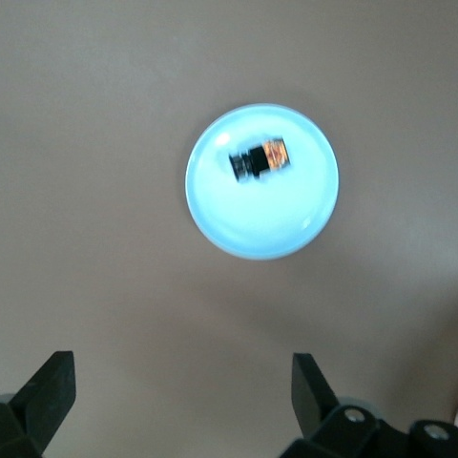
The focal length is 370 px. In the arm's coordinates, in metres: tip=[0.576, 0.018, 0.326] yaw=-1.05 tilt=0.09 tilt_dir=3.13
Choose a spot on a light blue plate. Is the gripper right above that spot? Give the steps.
Light blue plate: pixel (263, 218)
Where the gripper would land: (209, 240)
Gap right in the picture ≈ 0.069 m
Gap up in the picture ≈ 0.026 m
Picture right, in the arm's axes = (cos(yaw), sin(yaw)) = (cos(-1.05), sin(-1.05)) = (0.498, -0.867)
Picture up, in the arm's axes = (-sin(yaw), cos(yaw)) = (0.867, 0.498)
Move = gap right × picture right + gap up × picture up = 0.069 × (0.498, -0.867) + 0.026 × (0.867, 0.498) = (0.057, -0.047) m
New position = tip + move = (0.576, 0.018) + (0.057, -0.047) = (0.633, -0.029) m
Distance to move = √(0.057² + (-0.047)²) = 0.074 m
Lined up (within 0.02 m)? 0.074 ≥ 0.02, so no
